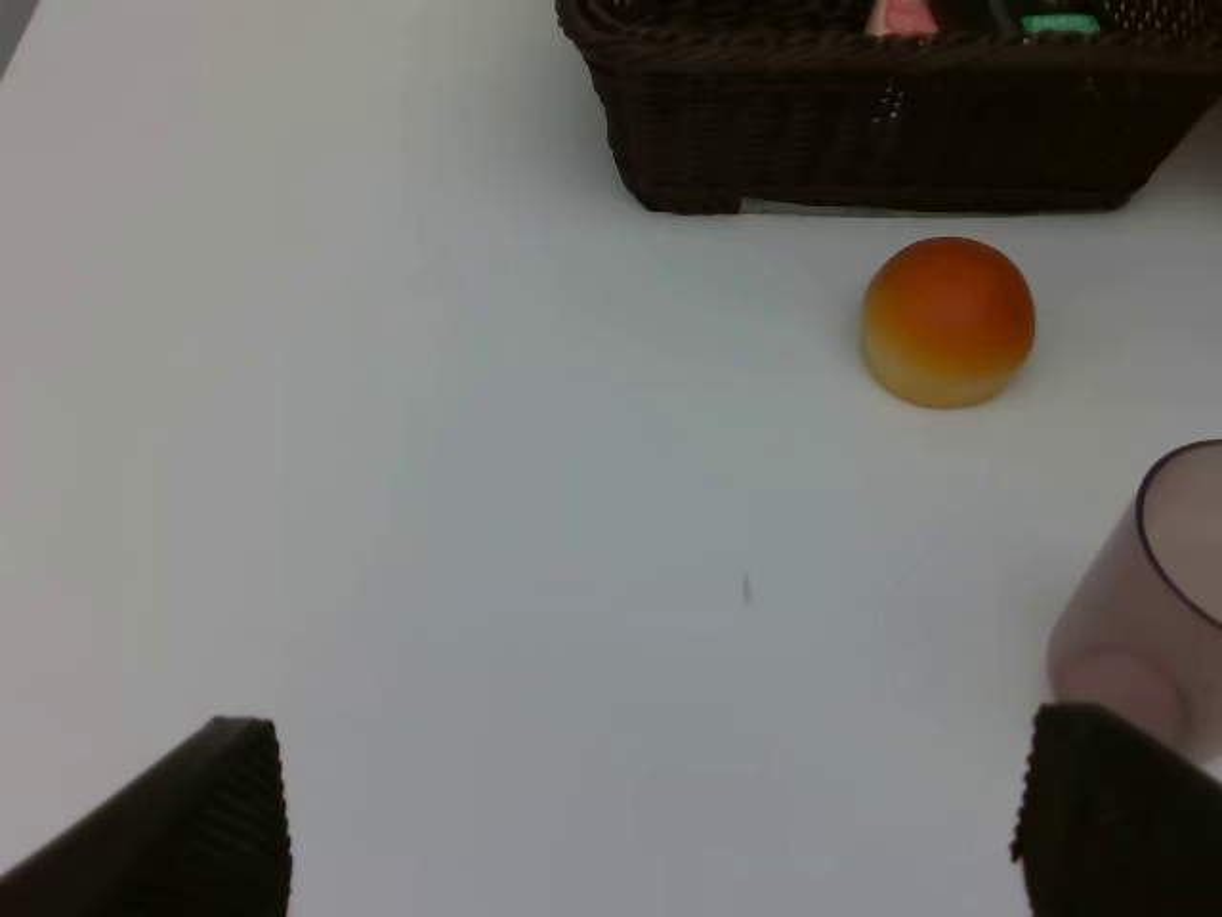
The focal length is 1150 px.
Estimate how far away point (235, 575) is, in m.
0.42
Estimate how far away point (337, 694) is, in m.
0.39
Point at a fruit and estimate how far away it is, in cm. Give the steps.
Pixel: (949, 321)
Endpoints: (862, 322), (1035, 322)
Size in the image = 1035 - 862 = 173 px
Actual size ≈ 6.6 cm
Distance from the camera = focal length · actual size / size in the image = 1150 · 6.6 / 173 = 43.9 cm
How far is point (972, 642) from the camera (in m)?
0.40
